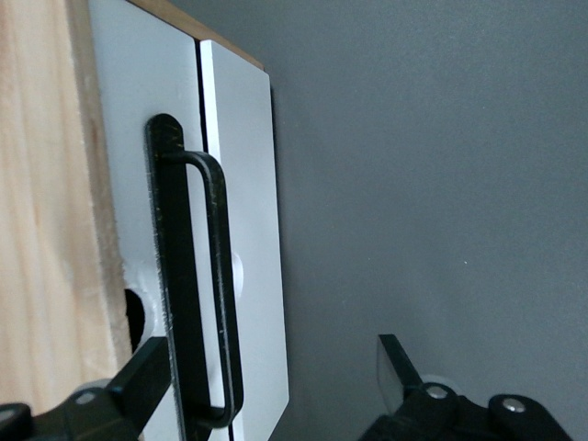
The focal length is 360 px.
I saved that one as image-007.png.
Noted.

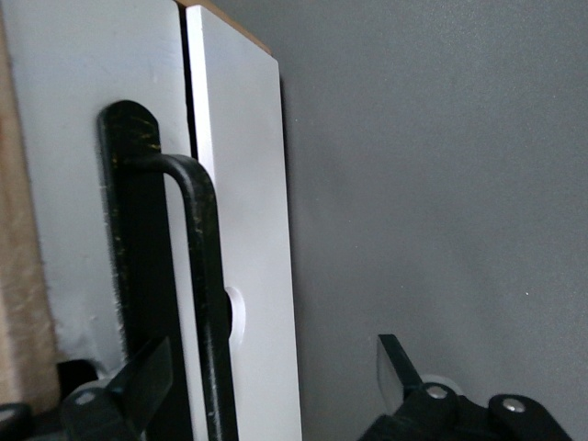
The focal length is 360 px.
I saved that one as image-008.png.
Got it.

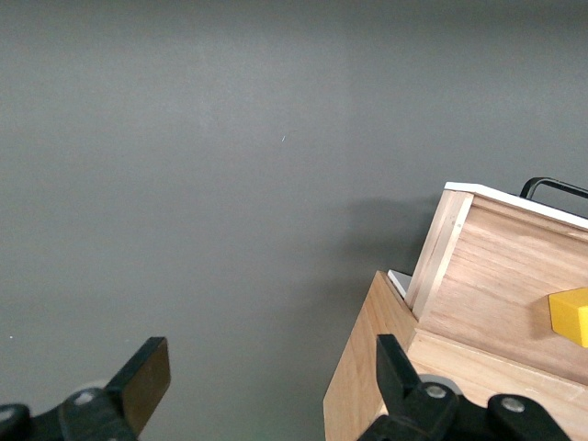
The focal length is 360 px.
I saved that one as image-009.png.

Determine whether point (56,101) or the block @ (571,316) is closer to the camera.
The block @ (571,316).

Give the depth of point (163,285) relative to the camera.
591 mm.

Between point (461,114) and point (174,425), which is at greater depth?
Point (174,425).

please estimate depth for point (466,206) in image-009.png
380 mm.

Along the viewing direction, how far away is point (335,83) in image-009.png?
521 mm.

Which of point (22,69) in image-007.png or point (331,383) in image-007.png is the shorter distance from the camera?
Point (22,69) in image-007.png.

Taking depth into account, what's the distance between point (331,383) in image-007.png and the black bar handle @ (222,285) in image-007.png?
228 mm.

